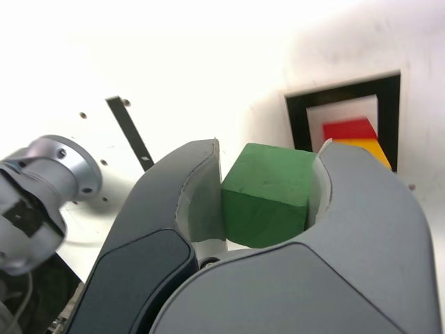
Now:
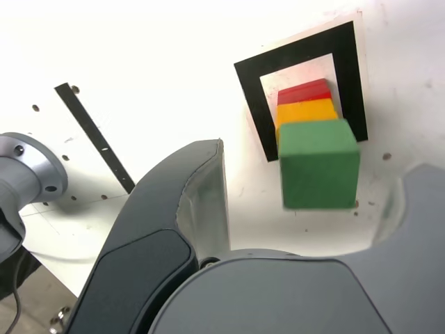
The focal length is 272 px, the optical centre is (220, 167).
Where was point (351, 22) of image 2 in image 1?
[399, 70]
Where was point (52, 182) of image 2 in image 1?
[88, 184]
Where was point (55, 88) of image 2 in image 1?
[106, 100]
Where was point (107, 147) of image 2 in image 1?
[147, 157]
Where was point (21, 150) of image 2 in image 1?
[64, 153]
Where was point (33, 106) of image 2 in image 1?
[81, 113]
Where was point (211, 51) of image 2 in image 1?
[265, 82]
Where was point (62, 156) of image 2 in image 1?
[101, 160]
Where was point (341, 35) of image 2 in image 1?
[388, 81]
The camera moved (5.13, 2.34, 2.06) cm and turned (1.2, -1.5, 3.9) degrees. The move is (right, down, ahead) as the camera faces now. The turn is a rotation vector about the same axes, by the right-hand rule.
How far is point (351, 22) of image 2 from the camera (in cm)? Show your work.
Same point in image 1: (399, 70)
Lens distortion: small
With the camera's turn undone = (399, 70) rotated by (-1.2, 1.5, -3.9) degrees = (401, 62)
Shift in x = 401 - 351 = 50 px
Pixels from centre = 401 - 220 = 181 px
Depth = (focal length · move right - pixels from centre · move ahead) / shift = (272 · 5.13 - 181 · 2.06) / 50 = (1395.36 - 372.86) / 50 = 1022.5 / 50 = 20.4 cm
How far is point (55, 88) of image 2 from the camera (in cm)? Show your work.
Same point in image 1: (106, 100)
Lens distortion: small
With the camera's turn undone = (106, 100) rotated by (-1.2, 1.5, -3.9) degrees = (111, 114)
Shift in x = 111 - 55 = 56 px
Pixels from centre = 111 - 220 = -109 px
Depth = (focal length · move right - pixels from centre · move ahead) / shift = (272 · 5.13 - (-109) · 2.06) / 56 = (1395.36 - (-224.54)) / 56 = 1619.9 / 56 = 28.9 cm
